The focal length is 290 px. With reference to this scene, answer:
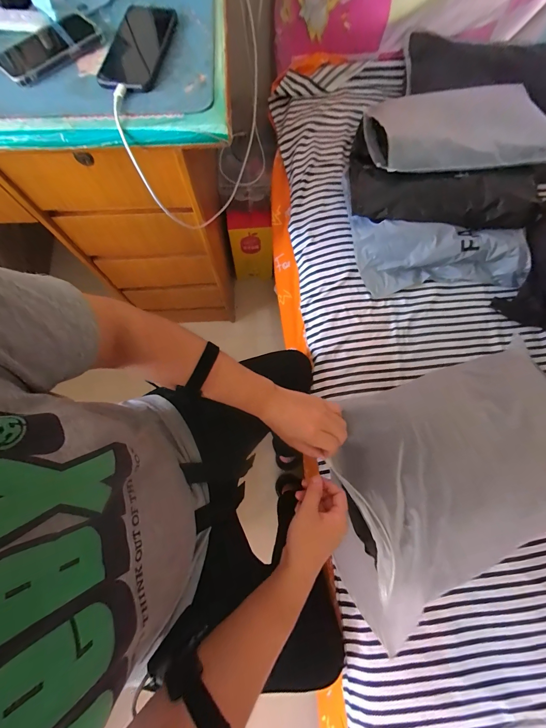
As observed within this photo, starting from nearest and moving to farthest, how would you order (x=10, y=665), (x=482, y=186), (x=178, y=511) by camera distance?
(x=10, y=665) < (x=178, y=511) < (x=482, y=186)

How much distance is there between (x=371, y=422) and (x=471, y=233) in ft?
1.74

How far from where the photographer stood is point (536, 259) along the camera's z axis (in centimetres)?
66.7

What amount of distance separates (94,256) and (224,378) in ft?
1.90

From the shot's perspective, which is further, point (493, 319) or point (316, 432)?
point (493, 319)

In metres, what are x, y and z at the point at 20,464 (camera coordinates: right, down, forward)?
(-0.170, 0.068, 0.194)

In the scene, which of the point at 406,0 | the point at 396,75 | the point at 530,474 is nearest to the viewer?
the point at 530,474

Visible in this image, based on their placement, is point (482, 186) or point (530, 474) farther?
point (482, 186)

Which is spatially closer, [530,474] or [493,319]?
[530,474]

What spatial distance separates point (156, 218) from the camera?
2.056ft

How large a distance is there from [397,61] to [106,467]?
114.5 cm

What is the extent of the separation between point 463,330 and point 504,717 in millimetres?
706

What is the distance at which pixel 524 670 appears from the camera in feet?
1.64

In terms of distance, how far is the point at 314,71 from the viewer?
0.78 meters

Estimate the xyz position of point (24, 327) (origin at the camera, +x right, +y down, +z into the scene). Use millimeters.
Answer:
(-205, -31, 238)

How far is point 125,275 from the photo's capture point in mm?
802

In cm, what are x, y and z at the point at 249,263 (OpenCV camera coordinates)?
(-9.0, -38.3, 110.5)

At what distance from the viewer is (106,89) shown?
405mm

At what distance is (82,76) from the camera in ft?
1.35

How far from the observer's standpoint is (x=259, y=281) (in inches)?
45.90

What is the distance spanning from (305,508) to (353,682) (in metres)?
0.39

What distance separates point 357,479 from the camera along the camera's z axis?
440mm

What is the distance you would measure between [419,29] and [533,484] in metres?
1.05
